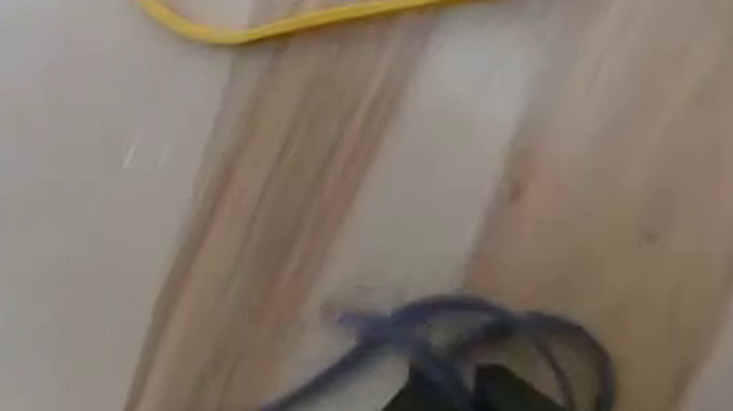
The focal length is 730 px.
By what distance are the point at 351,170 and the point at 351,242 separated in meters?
0.01

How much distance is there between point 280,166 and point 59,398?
50mm

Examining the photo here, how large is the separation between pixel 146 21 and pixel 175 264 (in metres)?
0.04

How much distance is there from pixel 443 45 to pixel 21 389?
0.272ft

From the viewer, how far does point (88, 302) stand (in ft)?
0.36

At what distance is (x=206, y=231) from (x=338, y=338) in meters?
0.03

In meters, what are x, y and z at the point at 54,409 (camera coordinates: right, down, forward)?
(-0.048, 0.032, 0.111)

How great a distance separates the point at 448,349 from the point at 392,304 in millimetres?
11

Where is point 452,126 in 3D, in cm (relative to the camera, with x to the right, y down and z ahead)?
(1.3, -1.2, 11.0)

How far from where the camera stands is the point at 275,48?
10.9 cm

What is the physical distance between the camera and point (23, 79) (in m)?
0.11

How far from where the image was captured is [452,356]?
112mm

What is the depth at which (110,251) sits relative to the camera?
0.361 feet

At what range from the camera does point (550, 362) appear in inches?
4.44

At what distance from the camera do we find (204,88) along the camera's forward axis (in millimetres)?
109

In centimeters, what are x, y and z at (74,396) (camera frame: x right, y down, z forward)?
(-4.5, 3.0, 11.1)

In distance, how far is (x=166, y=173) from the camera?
0.11 metres

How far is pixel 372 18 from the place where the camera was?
10.9cm
